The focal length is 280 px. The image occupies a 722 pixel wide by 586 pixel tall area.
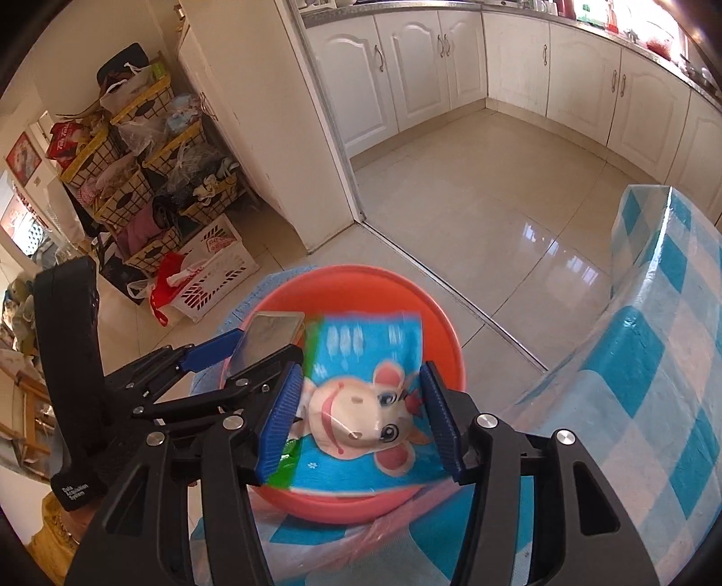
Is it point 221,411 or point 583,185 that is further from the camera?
point 583,185

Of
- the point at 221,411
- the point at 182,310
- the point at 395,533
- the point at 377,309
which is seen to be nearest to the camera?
the point at 395,533

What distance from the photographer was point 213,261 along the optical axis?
88.0 cm

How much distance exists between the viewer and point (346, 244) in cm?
98.0

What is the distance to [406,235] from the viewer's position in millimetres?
950

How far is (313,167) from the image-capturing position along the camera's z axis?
0.776m

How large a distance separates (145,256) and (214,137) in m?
0.580

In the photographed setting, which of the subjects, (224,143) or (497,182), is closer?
(224,143)

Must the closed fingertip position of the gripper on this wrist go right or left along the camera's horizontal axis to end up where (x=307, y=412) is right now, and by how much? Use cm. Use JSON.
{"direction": "left", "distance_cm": 2.5}

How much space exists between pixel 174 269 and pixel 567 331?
55.46 inches

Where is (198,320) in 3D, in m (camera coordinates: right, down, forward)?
(-0.645, 0.086, 0.954)

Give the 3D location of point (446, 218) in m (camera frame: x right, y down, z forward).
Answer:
(0.303, -0.292, 0.955)

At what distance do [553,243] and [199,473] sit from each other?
42.04 inches

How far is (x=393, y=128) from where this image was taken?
115.5cm

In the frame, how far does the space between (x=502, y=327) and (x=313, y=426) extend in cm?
72.9

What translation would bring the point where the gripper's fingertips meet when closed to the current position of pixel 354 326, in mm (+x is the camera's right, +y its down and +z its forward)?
(-5, -24, 1)

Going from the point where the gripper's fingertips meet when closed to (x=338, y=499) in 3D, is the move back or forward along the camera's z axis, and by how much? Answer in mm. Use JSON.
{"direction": "forward", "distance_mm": 34}

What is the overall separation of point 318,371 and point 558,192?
1.275 meters

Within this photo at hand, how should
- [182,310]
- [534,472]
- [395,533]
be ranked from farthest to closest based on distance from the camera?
[182,310], [395,533], [534,472]

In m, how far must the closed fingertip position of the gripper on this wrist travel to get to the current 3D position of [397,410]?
0.027

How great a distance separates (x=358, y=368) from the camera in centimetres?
11.8

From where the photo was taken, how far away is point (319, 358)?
12.2 centimetres

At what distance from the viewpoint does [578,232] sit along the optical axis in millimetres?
800

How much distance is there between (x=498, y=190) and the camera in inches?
38.81

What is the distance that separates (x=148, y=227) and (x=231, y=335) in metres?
1.034

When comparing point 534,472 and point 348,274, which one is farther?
point 348,274

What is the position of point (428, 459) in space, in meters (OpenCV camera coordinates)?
(0.026, 0.065, 0.097)
